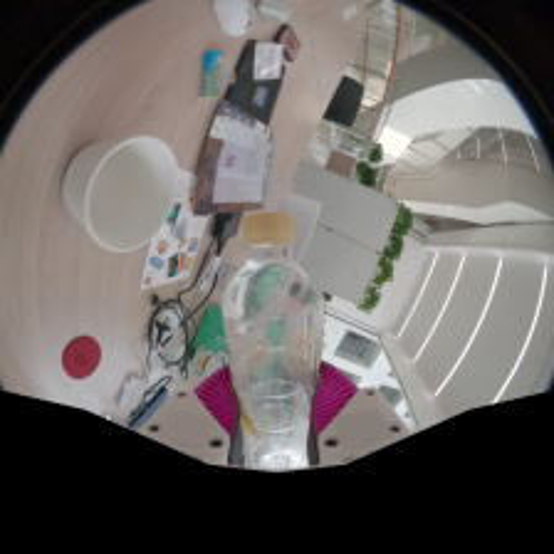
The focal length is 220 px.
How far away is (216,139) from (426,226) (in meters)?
8.840

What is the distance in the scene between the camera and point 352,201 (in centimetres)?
264.2

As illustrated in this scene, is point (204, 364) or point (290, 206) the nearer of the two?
point (204, 364)

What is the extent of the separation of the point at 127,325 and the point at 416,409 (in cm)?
644.1

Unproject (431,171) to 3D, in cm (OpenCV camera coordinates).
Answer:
(437.8, -294.7, 437.3)

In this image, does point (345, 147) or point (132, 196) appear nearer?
point (132, 196)

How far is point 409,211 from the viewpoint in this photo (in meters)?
2.548

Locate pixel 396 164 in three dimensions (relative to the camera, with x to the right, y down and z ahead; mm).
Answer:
(3391, -3152, 4821)

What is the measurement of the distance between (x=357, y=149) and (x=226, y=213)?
3.122m

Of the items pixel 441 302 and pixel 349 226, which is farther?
pixel 441 302

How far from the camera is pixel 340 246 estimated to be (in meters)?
2.782

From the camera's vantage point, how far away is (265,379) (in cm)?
10.4

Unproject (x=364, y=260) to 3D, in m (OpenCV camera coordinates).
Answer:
(1.181, -0.202, 2.752)

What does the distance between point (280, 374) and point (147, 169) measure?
7.28 inches

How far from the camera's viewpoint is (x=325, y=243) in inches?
110.75

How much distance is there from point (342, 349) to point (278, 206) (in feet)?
24.847

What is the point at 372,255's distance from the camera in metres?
2.721

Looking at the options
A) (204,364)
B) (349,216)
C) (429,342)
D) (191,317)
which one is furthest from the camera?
(429,342)

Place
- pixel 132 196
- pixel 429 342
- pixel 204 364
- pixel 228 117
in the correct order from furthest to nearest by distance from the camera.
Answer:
pixel 429 342 → pixel 204 364 → pixel 228 117 → pixel 132 196

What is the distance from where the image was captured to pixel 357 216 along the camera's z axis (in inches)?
105.04

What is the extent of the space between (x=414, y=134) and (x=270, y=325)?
16.924ft

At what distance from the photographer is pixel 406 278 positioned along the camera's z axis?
726.1cm

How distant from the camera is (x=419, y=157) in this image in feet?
12.848
